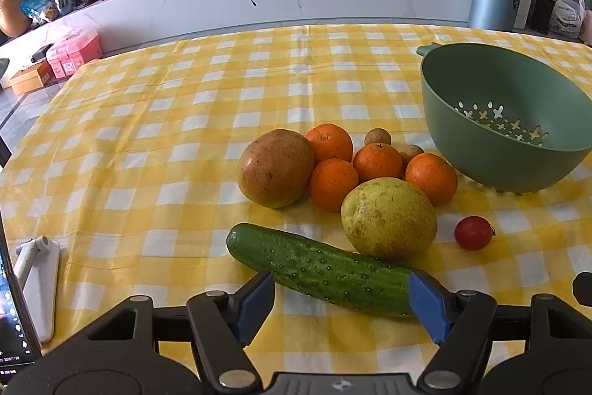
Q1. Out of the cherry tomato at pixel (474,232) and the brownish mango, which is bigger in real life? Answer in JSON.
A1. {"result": "brownish mango"}

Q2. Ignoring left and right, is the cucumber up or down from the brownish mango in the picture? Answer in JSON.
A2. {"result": "down"}

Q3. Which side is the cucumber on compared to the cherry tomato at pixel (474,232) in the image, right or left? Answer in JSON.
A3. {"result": "left"}

